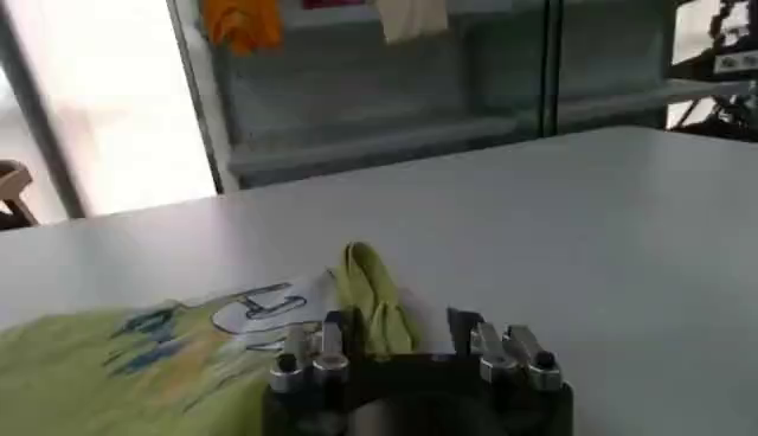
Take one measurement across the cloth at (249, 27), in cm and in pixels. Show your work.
Real size ≈ 18.2 cm
Edge pixels: (205, 27), (280, 27)
Size in the image = 280 − 205 = 75 px
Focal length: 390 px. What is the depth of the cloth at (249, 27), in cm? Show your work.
Distance from the camera = focal length × real size ÷ size in the image = 390 × 18.2 ÷ 75 = 94.6 cm
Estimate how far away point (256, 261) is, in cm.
37.1
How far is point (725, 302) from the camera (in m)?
0.25
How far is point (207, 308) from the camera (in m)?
0.29
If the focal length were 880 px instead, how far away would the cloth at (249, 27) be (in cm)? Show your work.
Distance from the camera = focal length × real size ÷ size in the image = 880 × 18.2 ÷ 75 = 213.5 cm
